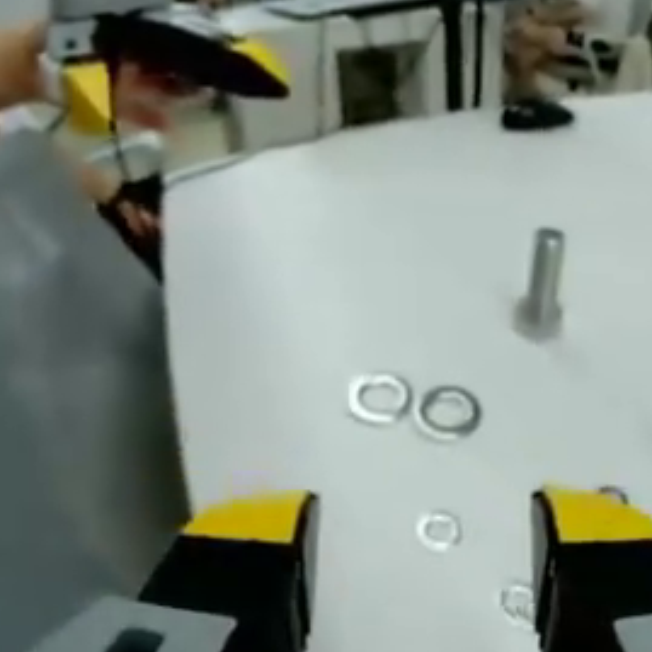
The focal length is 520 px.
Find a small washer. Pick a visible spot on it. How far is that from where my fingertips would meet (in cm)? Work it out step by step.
Where the fingertips would meet: at (420, 503), depth ≈ 12.5 cm
Small washer: at (374, 384), depth ≈ 28.0 cm
Ahead = object depth - fingertip depth = 28.0 - 12.5 = 15.5 cm
Right of the fingertips ≈ -2.1 cm
Down from the fingertips ≈ 0.3 cm
Total distance = sqrt(ahead^2 + right^2 + down^2) = sqrt(15.5^2 + (-2.1)^2 + 0.3^2) = 15.6 cm
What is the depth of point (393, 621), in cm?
16.7
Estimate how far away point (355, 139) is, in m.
0.622
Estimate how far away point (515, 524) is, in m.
0.203
